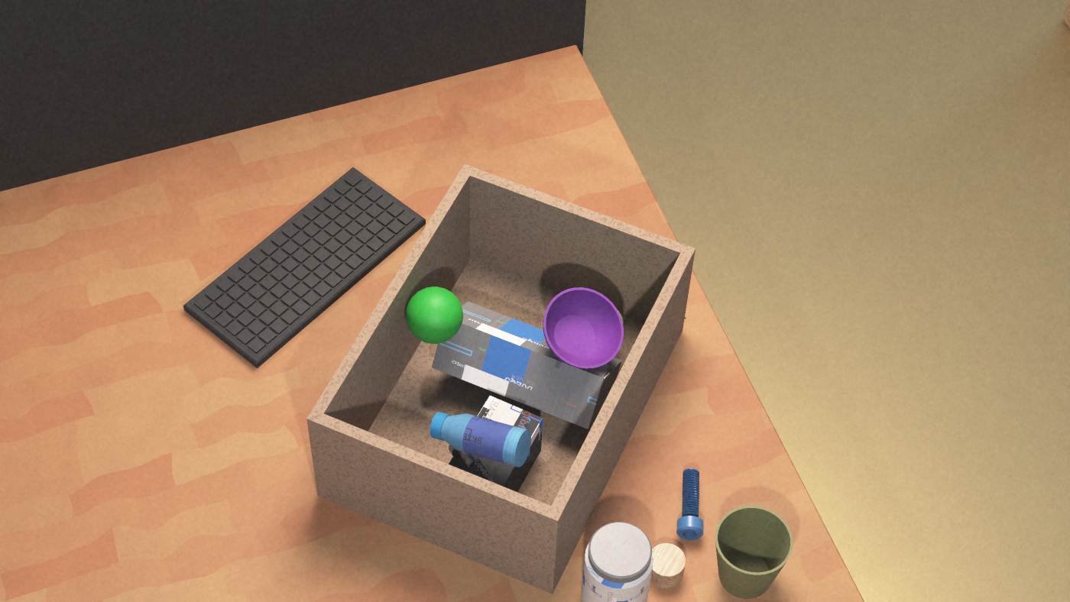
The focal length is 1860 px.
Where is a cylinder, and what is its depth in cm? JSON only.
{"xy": [667, 565], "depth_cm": 209.3}
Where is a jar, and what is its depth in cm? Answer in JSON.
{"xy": [617, 564], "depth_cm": 199.2}
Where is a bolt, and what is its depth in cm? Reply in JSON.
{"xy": [690, 507], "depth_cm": 214.3}
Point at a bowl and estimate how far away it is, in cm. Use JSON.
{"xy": [583, 328], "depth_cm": 219.4}
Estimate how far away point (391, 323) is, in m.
2.151
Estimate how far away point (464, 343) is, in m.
2.196
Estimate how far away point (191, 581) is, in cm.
209.9
